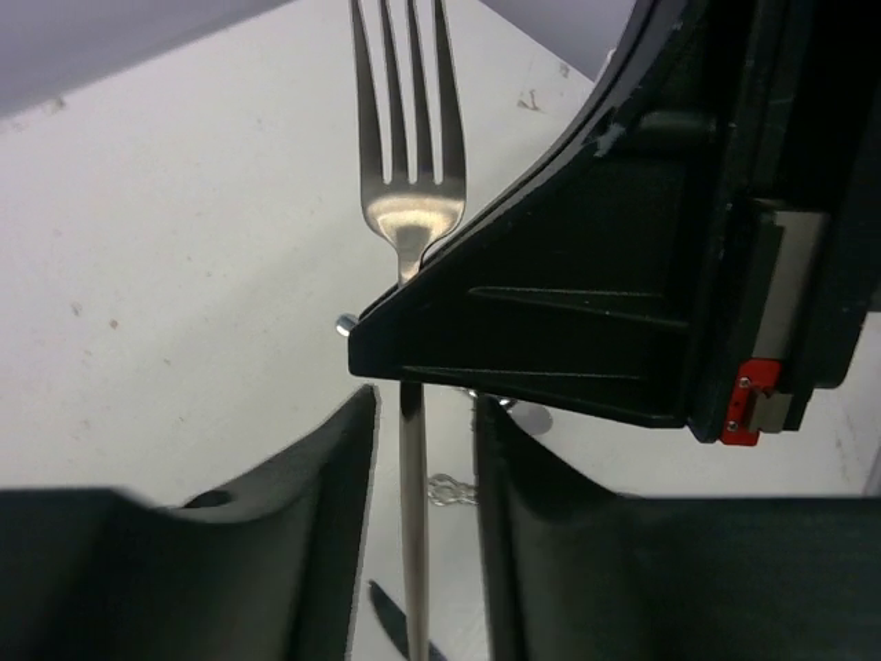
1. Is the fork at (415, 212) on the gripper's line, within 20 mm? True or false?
False
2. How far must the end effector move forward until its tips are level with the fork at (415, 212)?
Roughly 34 mm.
